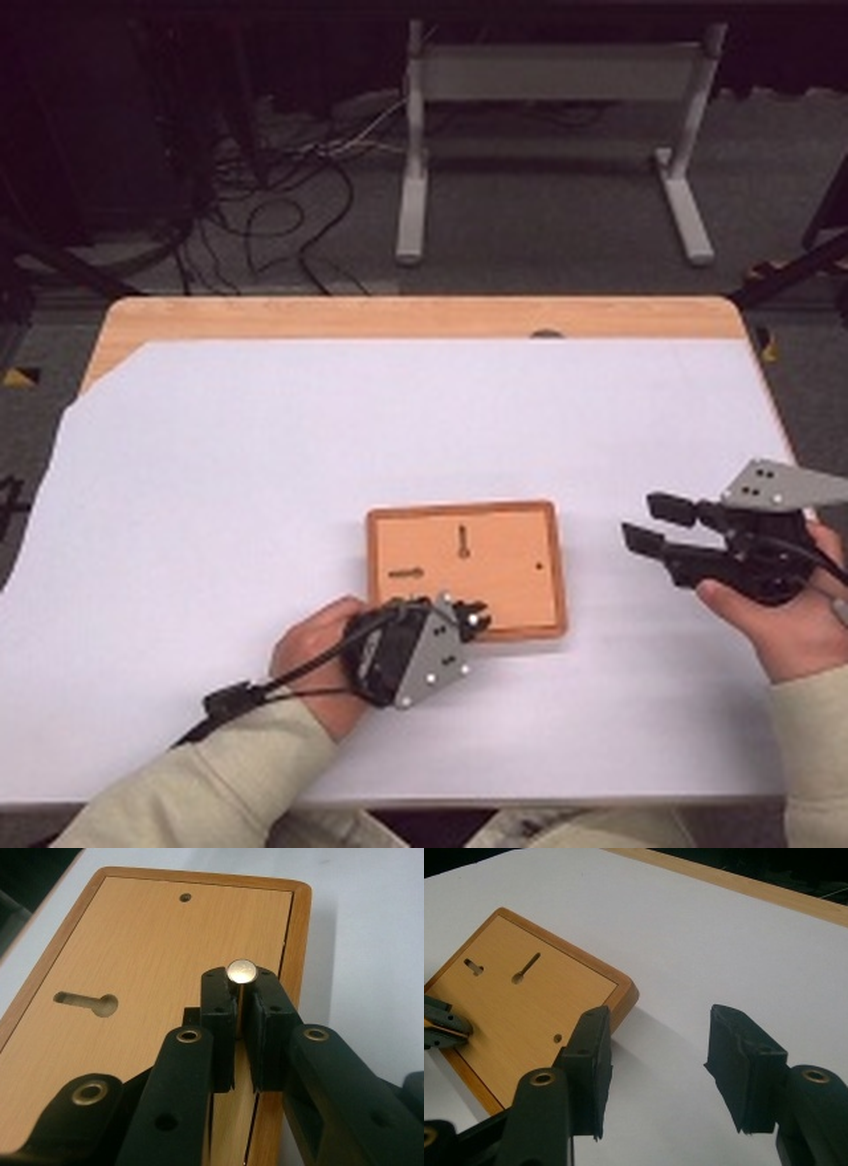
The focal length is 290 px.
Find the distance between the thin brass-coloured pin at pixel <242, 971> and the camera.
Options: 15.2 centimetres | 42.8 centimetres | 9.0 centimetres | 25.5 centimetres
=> 9.0 centimetres
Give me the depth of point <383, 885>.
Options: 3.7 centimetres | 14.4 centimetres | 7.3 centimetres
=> 14.4 centimetres
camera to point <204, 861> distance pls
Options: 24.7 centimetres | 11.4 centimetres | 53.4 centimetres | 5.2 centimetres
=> 24.7 centimetres
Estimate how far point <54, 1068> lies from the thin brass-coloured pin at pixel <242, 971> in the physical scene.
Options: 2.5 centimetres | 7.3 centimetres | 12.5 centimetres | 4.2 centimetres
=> 7.3 centimetres
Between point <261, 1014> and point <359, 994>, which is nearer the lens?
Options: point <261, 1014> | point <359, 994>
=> point <261, 1014>
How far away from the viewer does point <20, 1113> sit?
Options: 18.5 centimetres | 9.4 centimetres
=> 9.4 centimetres
